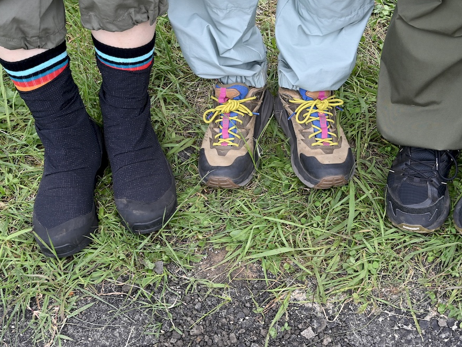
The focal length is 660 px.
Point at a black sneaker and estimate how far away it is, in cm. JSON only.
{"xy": [419, 188], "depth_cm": 107.4}
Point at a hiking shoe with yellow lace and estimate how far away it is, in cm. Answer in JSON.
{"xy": [234, 135], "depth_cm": 113.9}
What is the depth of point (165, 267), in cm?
104.1
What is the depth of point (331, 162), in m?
1.113
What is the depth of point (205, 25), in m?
1.069
